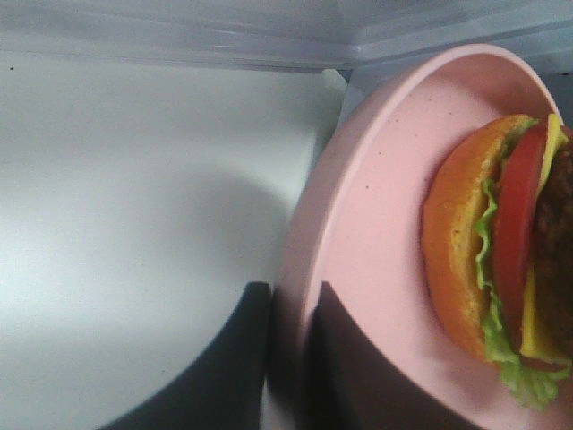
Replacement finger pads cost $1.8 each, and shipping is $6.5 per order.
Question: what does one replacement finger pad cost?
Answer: One replacement finger pad costs $1.8.

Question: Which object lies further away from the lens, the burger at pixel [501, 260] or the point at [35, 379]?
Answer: The point at [35, 379], it's more distant.

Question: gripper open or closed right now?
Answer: It's closed on the rim of the pink dish.

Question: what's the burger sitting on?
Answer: a pink plate

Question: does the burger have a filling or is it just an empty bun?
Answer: It's filled, with lettuce and a red slice showing.

